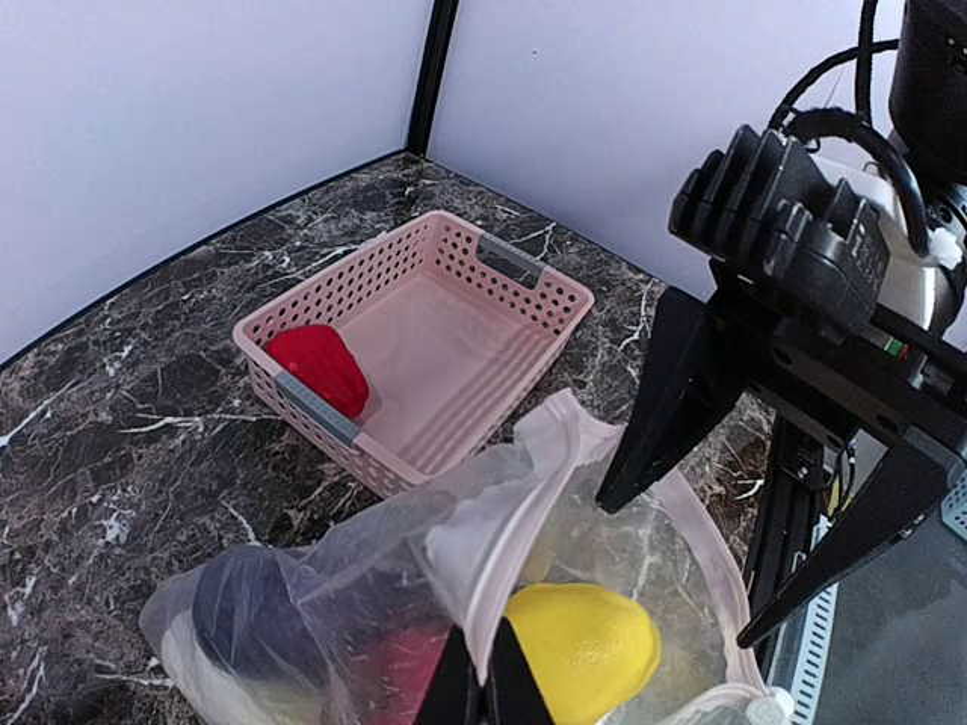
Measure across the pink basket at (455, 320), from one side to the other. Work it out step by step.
Real span ≈ 21.2 cm
Edges: (333, 264), (505, 414)
Span in pixels = √((505 − 333)² + (414 − 264)²) = 228 px
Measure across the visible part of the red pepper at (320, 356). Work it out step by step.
Real span ≈ 8.8 cm
Edges: (286, 330), (368, 395)
Span in pixels = √((368 − 286)² + (395 − 330)²) = 105 px
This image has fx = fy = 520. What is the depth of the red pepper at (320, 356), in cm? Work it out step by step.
Distance = focal length × real span / span in pixels = 520 × 8.8 / 105 = 43.6 cm
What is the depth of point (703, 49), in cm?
57.2
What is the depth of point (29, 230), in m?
0.372
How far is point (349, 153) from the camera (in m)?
0.769
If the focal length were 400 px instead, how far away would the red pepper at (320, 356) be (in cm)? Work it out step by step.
Distance = focal length × real span / span in pixels = 400 × 8.8 / 105 = 33.5 cm
